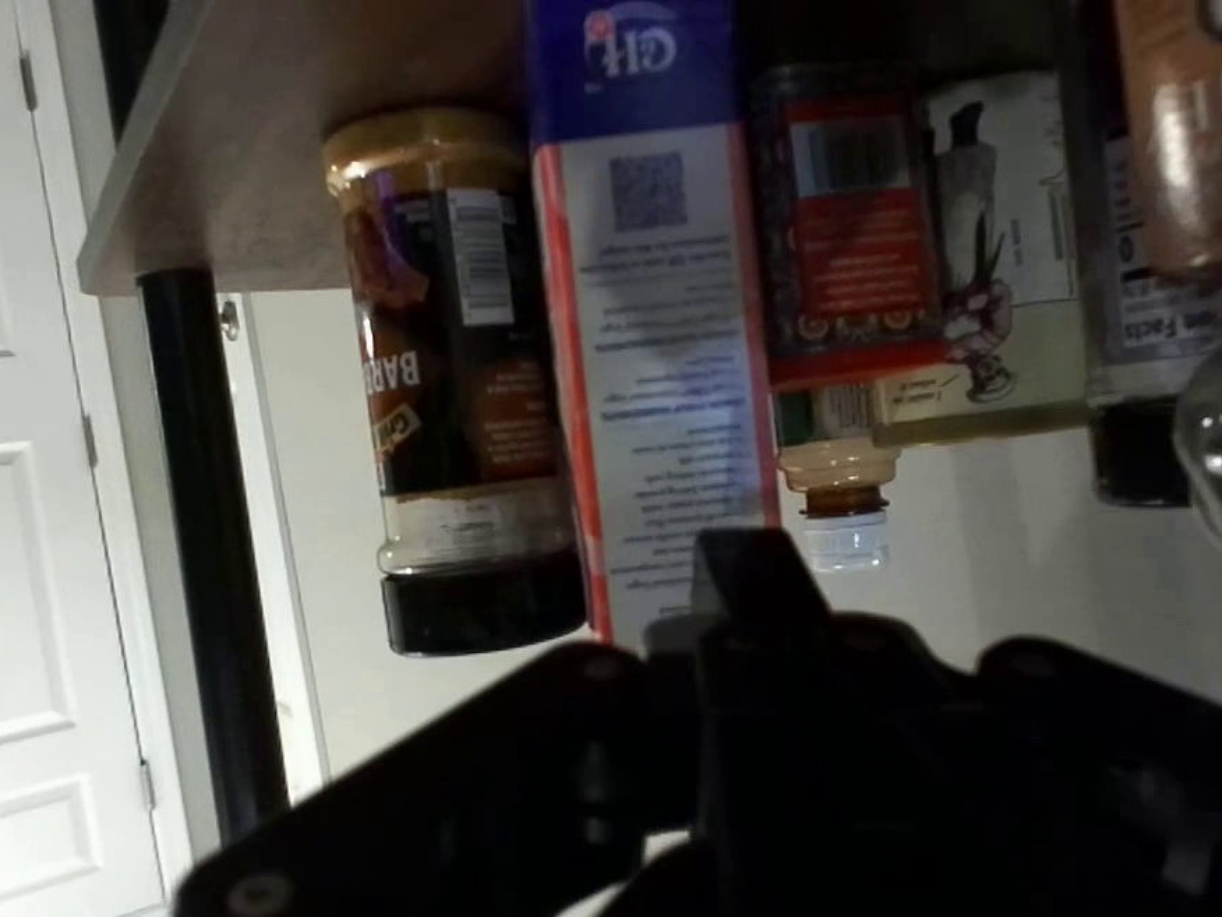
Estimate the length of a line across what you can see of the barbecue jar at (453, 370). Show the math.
Physical size ≈ 13.7 cm
Edge pixels: (417, 104), (492, 650)
Size in pixels = sqrt((492 - 417)^2 + (650 - 104)^2) = 551 px
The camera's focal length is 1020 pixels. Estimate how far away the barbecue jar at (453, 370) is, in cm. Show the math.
Depth = focal length * physical size / size in pixels = 1020 * 13.7 / 551 = 25.4 cm
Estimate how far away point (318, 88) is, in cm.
23.5
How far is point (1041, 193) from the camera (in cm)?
28.3
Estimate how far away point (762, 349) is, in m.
0.197
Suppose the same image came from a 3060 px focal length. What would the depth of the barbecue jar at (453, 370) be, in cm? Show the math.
Depth = focal length * physical size / size in pixels = 3060 * 13.7 / 551 = 76.1 cm
